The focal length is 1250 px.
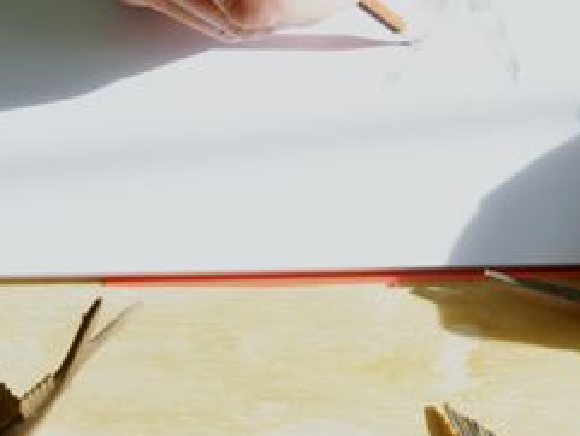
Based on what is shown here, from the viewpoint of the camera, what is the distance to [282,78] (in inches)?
26.6

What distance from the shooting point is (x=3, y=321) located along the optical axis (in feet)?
2.12

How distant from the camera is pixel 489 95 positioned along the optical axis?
0.67 meters

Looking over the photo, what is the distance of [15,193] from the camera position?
2.20 feet

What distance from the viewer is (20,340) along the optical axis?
64 cm

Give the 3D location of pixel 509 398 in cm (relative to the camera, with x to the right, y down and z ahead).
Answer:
(11, 9, 62)

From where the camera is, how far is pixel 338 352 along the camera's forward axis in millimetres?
632

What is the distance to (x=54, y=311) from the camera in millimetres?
648

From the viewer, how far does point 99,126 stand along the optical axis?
2.21 feet

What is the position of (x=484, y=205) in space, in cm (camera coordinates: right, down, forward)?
(10, -1, 65)

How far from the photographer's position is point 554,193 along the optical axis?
0.65 meters

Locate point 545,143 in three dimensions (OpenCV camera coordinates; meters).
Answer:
(0.14, -0.04, 0.66)

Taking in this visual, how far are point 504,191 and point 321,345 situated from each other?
0.41 ft

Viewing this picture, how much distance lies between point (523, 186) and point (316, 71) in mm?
128

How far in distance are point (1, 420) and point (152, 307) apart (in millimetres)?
91

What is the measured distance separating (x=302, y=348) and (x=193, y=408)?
0.20 feet

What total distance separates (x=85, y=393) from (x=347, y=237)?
15 centimetres

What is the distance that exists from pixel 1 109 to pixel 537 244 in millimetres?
292
